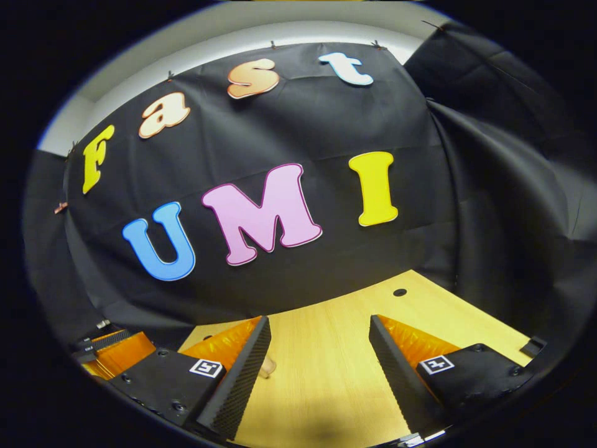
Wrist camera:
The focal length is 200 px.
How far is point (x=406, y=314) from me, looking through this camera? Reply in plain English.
The depth at point (x=406, y=314) is 516 millimeters.
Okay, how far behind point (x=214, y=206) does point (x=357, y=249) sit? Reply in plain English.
Depth-wise, point (x=357, y=249) exceeds point (x=214, y=206) by 102 millimeters.
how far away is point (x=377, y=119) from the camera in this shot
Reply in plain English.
The distance between the lens and point (x=377, y=119) is 648 millimeters.
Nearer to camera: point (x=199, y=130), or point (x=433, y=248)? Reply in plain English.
In this photo, of point (x=199, y=130) and point (x=433, y=248), the one closer to the camera is point (x=199, y=130).
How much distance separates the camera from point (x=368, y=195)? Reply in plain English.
From the look of it, point (x=368, y=195) is 691 millimeters from the camera.
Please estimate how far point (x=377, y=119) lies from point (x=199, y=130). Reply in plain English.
Taking depth into account, point (x=377, y=119) and point (x=199, y=130) are 676 millimeters apart.
